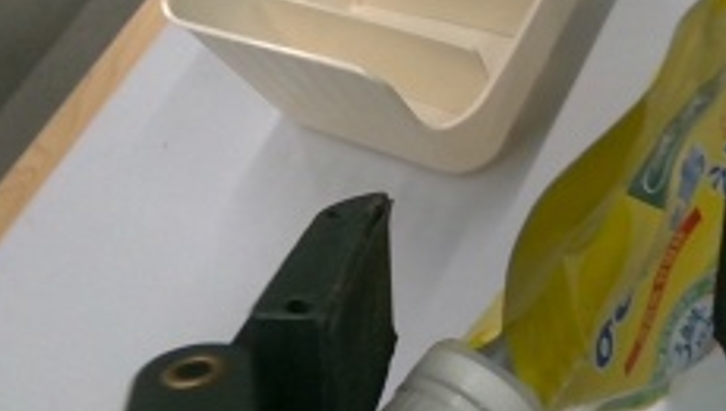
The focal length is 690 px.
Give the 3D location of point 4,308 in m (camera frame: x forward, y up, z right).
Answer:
(0.393, -0.053, -0.183)

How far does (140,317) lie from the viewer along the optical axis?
0.354 meters

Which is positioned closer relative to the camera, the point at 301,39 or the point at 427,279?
the point at 427,279

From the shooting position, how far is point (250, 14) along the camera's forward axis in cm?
33.7

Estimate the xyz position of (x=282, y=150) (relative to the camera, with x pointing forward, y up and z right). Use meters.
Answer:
(0.367, 0.029, -0.039)

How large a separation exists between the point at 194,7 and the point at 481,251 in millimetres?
163

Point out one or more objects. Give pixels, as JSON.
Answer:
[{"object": "cream bin", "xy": [446, 23]}]

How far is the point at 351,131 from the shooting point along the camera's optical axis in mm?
321

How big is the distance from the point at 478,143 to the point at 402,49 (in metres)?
0.053

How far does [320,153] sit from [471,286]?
0.112m

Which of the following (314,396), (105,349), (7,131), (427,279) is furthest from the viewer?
(7,131)

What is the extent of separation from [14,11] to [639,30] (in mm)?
1724

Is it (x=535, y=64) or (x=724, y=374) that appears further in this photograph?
(x=535, y=64)

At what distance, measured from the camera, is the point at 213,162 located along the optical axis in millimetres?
382

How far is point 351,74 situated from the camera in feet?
0.823

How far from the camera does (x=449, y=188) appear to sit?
1.035 feet

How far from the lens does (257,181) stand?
364 mm

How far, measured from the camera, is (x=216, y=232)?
0.359m
